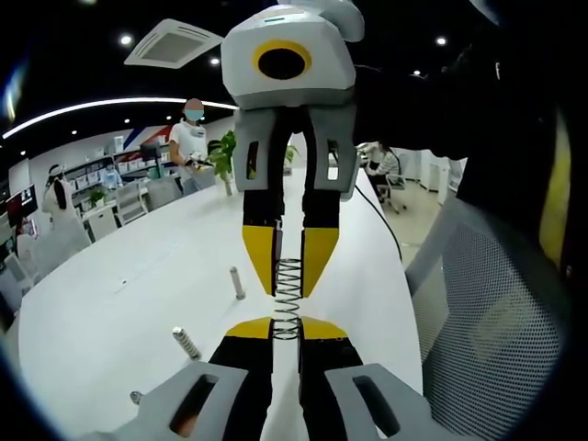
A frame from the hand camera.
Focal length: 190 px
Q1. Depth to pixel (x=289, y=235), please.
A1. From where the picture was taken, pixel (x=289, y=235) is about 50.7cm away.

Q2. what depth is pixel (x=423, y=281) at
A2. Measured from the camera, pixel (x=423, y=281) is 27.9cm away.

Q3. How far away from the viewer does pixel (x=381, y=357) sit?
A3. The camera's distance to pixel (x=381, y=357) comes out to 17.5cm.

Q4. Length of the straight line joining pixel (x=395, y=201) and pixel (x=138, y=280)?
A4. The direct distance between pixel (x=395, y=201) and pixel (x=138, y=280) works out to 378.0cm.

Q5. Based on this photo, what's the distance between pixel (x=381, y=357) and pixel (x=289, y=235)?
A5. The straight-line distance between pixel (x=381, y=357) and pixel (x=289, y=235) is 37.5cm.

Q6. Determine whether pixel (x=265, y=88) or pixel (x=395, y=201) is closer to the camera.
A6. Comparing how far pixel (x=265, y=88) and pixel (x=395, y=201) are from the camera, the nearer is pixel (x=265, y=88).

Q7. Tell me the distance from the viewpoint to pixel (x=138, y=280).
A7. From where the picture was taken, pixel (x=138, y=280) is about 34.3cm away.

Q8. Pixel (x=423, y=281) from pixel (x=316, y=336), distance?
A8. Pixel (x=316, y=336) lies at a distance from pixel (x=423, y=281) of about 30.1cm.

